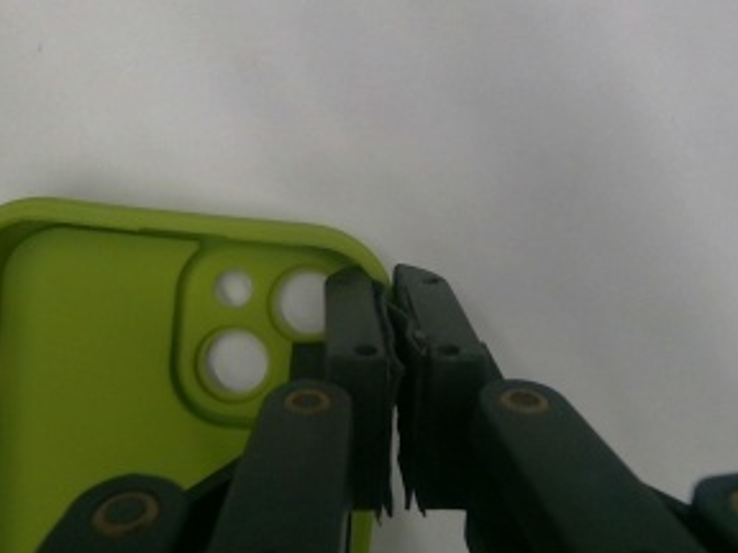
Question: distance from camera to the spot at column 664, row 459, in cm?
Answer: about 12.2 cm

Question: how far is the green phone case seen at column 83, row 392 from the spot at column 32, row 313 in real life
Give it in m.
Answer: about 0.018 m

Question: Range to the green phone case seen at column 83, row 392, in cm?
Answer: about 10.6 cm

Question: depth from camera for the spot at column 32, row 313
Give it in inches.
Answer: about 4.1 in

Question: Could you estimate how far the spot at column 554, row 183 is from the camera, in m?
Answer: about 0.116 m

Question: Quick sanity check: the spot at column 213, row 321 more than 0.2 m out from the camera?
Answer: no

